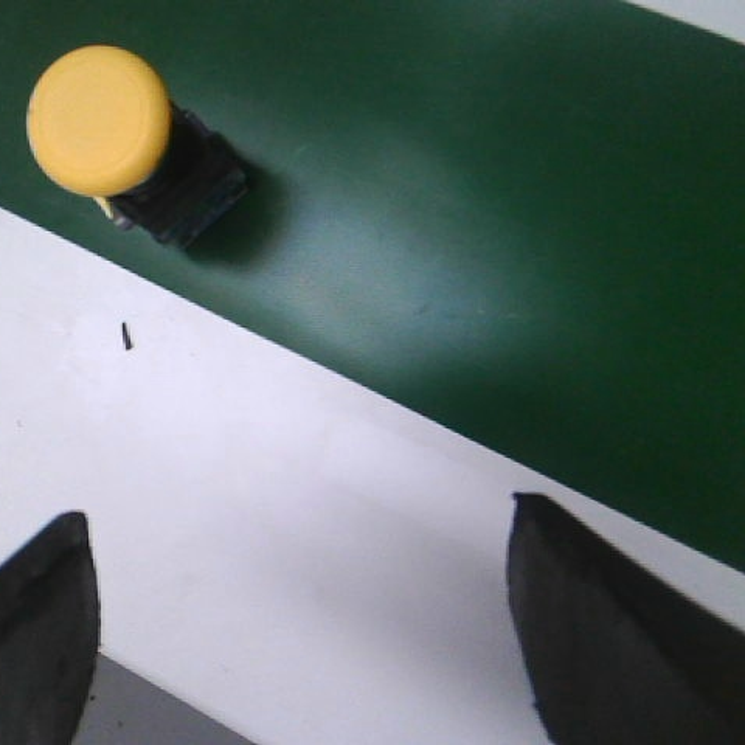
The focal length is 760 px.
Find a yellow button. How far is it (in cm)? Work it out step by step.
Location: (101, 109)
Opposite edges: (98, 45), (98, 196)
Apparent span = 196 - 45 = 151 px
Physical span ≈ 3.6 cm
Distance from the camera = focal length · physical span / apparent span = 760 · 3.6 / 151 = 18.1 cm
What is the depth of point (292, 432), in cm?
32.7
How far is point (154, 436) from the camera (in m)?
0.340
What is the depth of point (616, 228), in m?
0.238
